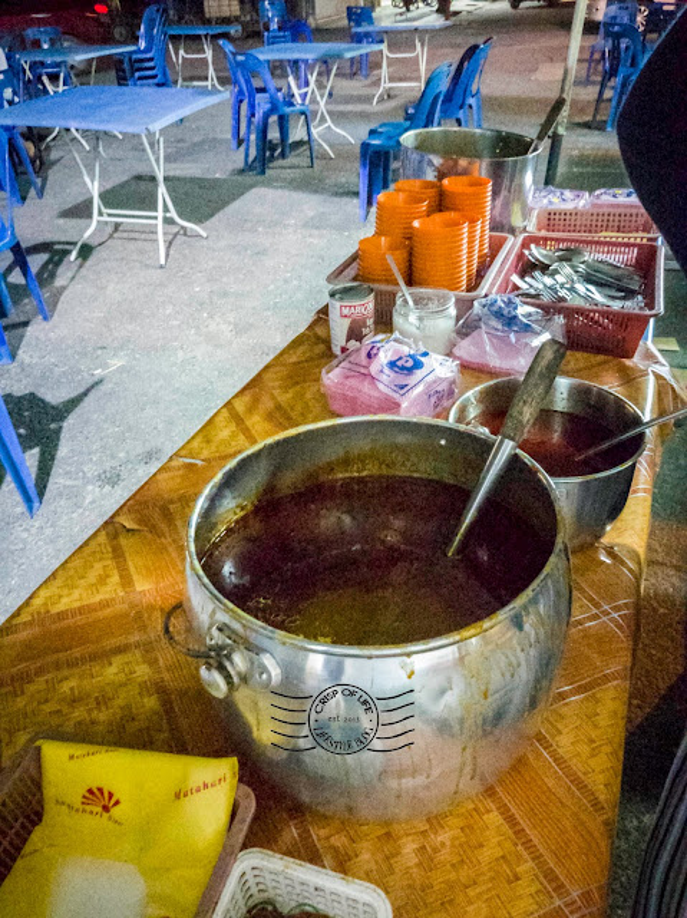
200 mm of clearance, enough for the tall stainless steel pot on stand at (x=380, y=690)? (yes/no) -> no
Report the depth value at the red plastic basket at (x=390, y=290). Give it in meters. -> 1.378
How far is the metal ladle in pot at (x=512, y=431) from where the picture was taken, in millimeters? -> 789
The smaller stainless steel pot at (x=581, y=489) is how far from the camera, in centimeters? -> 91.4
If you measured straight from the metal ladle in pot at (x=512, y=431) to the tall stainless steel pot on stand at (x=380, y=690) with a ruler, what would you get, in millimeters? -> 267
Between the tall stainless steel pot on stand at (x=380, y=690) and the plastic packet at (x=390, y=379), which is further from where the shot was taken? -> plastic packet
